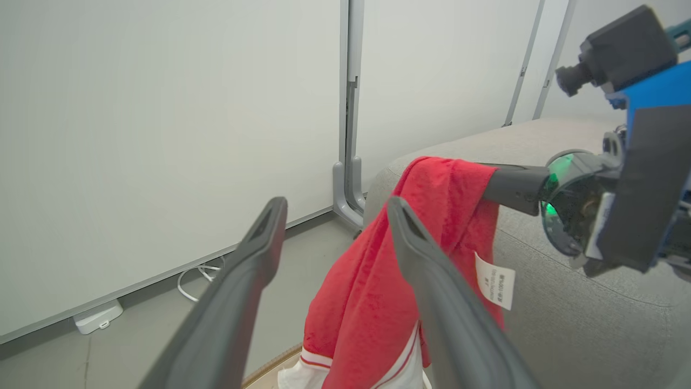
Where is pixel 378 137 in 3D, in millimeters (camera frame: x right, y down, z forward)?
(116, -177, 935)

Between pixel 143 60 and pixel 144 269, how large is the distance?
477 millimetres

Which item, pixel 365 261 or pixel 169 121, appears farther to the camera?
pixel 169 121

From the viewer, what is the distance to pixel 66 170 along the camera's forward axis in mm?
464

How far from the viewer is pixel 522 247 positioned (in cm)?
38.2

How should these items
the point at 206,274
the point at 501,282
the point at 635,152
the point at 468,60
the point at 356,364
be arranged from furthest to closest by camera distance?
the point at 468,60 > the point at 206,274 > the point at 356,364 > the point at 501,282 > the point at 635,152

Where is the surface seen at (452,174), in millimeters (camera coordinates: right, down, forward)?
(68, -8, 167)

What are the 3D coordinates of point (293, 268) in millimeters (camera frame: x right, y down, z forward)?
(-153, 242, 778)

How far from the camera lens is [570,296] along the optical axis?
12.98 inches

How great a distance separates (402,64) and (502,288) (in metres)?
0.847

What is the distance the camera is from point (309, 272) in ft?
2.517

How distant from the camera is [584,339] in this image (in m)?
0.316

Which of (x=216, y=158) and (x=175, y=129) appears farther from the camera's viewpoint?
(x=216, y=158)

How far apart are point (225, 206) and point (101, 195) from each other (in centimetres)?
25.4

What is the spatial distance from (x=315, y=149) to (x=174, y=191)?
38.3 cm

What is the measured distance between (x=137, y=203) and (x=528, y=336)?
76.9cm

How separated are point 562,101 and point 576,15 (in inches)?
14.40

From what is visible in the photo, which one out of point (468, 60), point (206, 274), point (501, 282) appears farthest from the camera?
point (468, 60)

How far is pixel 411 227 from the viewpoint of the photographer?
8.3cm

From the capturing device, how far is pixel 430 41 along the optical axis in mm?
882

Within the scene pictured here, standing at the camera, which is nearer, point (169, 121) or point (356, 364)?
point (356, 364)

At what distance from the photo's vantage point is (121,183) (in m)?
0.527

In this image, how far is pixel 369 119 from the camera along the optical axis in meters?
0.876
